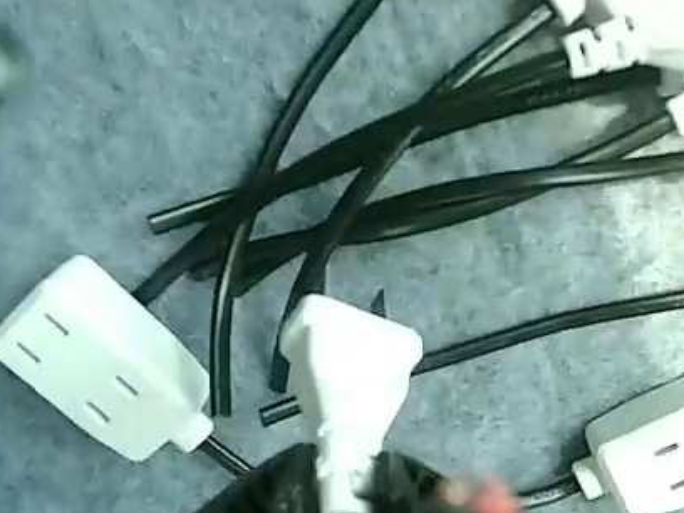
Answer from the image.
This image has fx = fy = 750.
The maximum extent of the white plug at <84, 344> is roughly 5.5 cm.
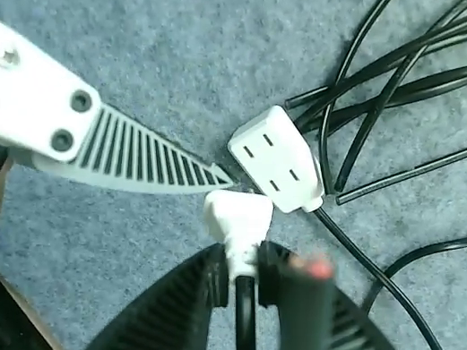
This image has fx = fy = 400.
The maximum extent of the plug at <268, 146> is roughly 5.6 cm.
